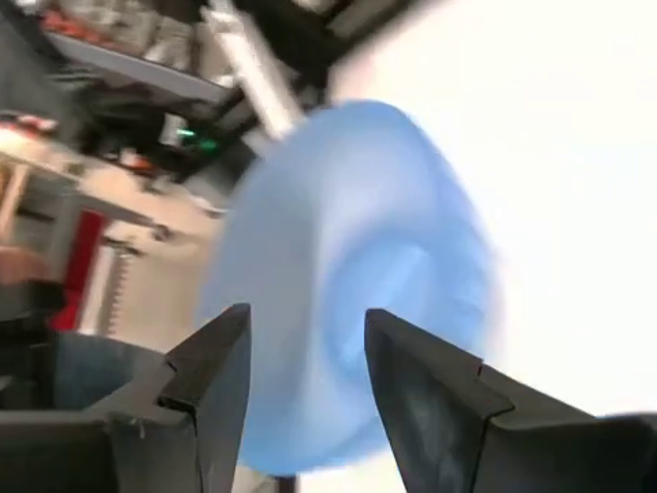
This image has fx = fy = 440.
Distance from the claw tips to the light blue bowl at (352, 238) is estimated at 0.180 m.
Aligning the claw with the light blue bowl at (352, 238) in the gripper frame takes 0.044 m right and 0.038 m down.
